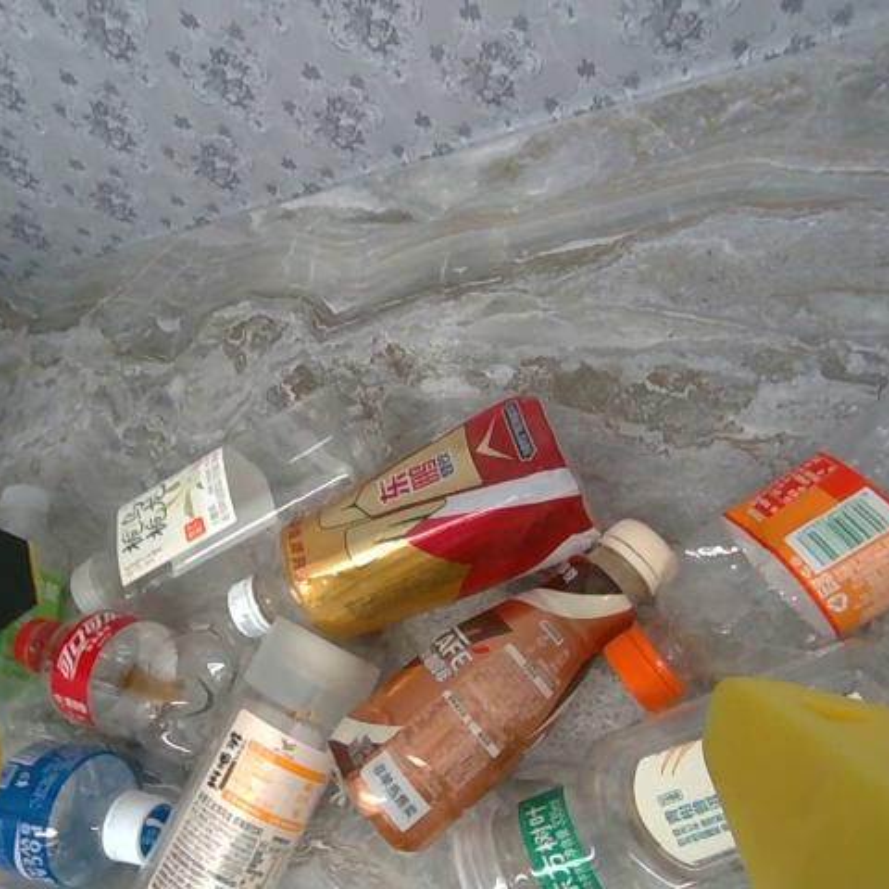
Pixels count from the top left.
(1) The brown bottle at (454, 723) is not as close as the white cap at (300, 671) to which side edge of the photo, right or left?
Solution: left
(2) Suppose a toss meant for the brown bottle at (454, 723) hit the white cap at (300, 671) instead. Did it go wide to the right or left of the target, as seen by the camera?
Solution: left
